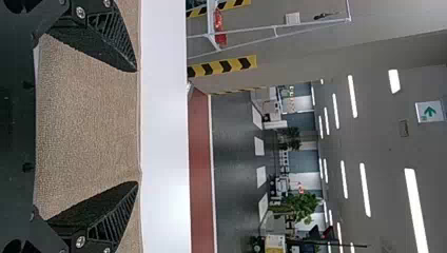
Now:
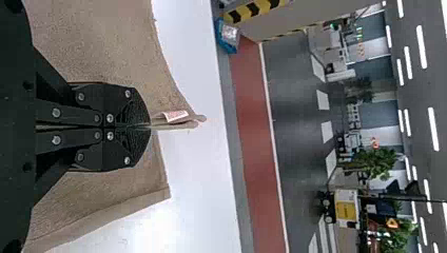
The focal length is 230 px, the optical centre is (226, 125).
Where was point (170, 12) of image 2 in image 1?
[159, 136]
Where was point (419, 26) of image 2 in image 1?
[334, 94]
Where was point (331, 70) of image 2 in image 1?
[268, 119]
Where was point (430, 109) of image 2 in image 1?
[342, 161]
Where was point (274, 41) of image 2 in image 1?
[222, 95]
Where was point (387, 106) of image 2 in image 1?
[310, 154]
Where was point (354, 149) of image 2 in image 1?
[284, 193]
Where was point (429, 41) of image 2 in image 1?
[341, 107]
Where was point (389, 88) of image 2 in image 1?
[312, 138]
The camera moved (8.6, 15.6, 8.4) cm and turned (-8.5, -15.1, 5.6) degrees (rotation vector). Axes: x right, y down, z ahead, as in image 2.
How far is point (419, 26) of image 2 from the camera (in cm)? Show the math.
Same point in image 1: (334, 94)
Lens distortion: small
Corrected for the turn = (334, 94) rotated by (8.5, 15.1, -5.6) degrees = (421, 32)
Disparity in y = 32 − 26 = 6 px, too small to triangulate
Depth by eye ≈ 664.6 cm
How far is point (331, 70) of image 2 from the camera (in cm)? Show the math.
Same point in image 1: (268, 119)
Lens distortion: small
Corrected for the turn = (268, 119) rotated by (8.5, 15.1, -5.6) degrees = (334, 74)
Disparity in y = 74 − 70 = 4 px, too small to triangulate
Depth by eye ≈ 850.3 cm
